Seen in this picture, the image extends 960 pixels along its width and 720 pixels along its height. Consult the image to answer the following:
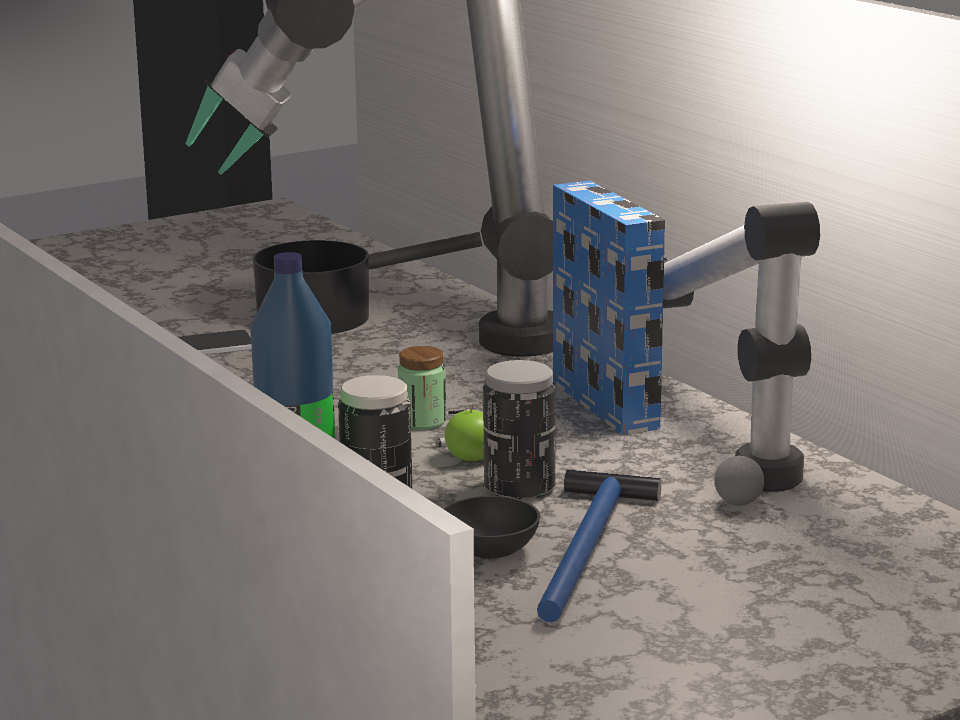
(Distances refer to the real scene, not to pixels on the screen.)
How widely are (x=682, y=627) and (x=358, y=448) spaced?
44.5 cm

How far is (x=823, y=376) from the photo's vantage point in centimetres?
263.8

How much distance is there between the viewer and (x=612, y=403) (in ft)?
8.107

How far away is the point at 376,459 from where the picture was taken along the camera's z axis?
220.6cm

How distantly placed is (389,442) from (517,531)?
0.176 meters

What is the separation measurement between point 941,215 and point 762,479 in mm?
425

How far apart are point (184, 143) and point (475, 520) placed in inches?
131.08

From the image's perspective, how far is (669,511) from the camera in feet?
7.347

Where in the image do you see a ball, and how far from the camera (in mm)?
(739, 480), 2221 mm

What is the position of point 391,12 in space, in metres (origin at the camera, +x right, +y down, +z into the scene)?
(-0.155, -0.607, 3.431)

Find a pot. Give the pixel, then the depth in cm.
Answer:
(350,281), 283.2 cm

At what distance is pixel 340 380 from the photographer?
2657 millimetres

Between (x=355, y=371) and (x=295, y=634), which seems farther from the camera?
(x=355, y=371)

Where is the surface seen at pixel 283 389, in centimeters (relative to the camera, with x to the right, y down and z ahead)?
(-21.3, 3.2, 213.1)

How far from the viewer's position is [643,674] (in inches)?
74.09

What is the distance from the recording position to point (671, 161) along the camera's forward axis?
2.832 meters

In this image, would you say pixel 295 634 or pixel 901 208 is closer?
pixel 295 634

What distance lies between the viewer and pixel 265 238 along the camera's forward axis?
10.870 ft

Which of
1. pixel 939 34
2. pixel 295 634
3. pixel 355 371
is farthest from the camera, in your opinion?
pixel 355 371
